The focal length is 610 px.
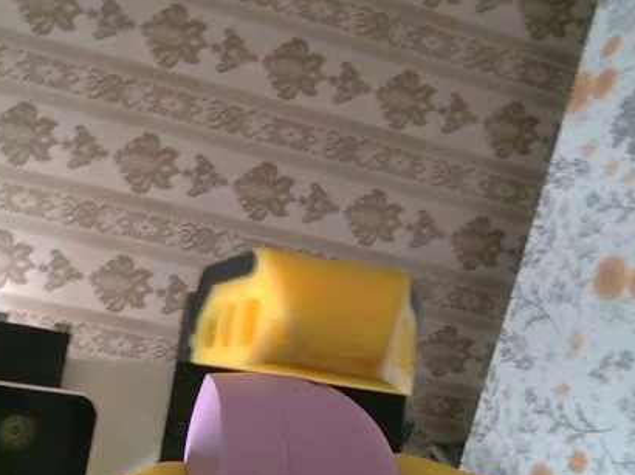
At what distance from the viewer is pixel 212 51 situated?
2.192ft

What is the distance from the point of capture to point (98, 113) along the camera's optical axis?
2.145ft

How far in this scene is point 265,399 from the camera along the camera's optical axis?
0.085 metres

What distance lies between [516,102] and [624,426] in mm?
402

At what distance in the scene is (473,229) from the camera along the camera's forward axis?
75.5 cm

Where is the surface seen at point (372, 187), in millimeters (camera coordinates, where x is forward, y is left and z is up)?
(725, -64, 58)

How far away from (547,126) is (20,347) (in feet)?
2.334

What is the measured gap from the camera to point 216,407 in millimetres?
83

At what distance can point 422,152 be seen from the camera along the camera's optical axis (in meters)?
0.730

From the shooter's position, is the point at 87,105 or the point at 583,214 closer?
the point at 583,214

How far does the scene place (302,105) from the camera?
0.696 metres

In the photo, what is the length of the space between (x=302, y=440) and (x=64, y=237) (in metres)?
0.651

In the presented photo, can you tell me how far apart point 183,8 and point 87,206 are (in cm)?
24.2

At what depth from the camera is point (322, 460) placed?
0.077m

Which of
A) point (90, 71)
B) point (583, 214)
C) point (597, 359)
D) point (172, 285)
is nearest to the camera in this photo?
point (597, 359)

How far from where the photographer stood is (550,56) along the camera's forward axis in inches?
29.22

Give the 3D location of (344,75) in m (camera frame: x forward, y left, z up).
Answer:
(0.700, -0.030, 0.185)

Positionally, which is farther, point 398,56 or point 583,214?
point 398,56

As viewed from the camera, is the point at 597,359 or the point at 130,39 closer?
the point at 597,359

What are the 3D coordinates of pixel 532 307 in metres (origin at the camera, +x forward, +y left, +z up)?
(0.651, -0.226, -0.074)

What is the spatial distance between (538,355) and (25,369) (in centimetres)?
55.4

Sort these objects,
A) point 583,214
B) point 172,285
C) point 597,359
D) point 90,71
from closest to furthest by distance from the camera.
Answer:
point 597,359, point 583,214, point 90,71, point 172,285

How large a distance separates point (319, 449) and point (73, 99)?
2.140 ft
